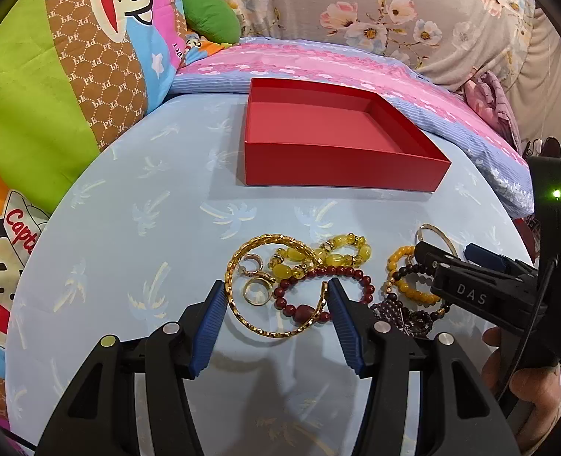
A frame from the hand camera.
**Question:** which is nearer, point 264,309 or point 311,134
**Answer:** Point 264,309.

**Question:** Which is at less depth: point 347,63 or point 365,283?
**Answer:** Point 365,283.

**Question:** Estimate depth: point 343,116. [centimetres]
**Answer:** About 36.1 cm.

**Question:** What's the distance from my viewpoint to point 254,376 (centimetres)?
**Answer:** About 12.0 cm.

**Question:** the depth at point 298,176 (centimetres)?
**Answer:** About 21.7 cm.

